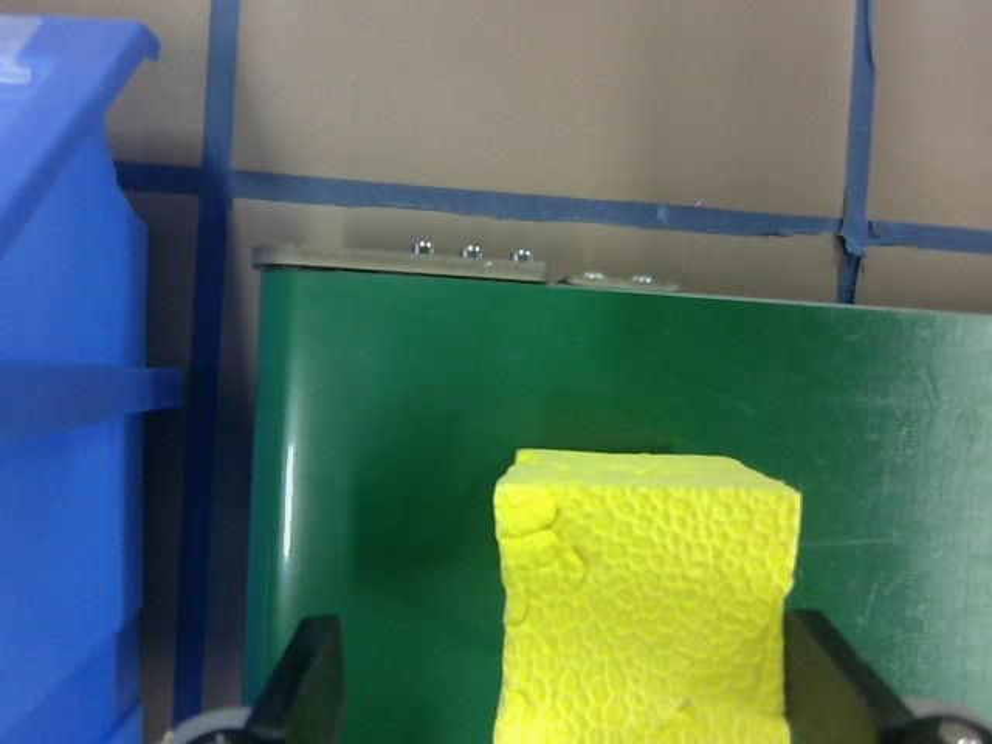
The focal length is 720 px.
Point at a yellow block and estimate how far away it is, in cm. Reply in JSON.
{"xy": [647, 608], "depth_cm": 14.5}
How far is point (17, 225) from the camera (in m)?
0.146
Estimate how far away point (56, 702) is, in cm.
18.6
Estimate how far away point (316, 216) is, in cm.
25.9
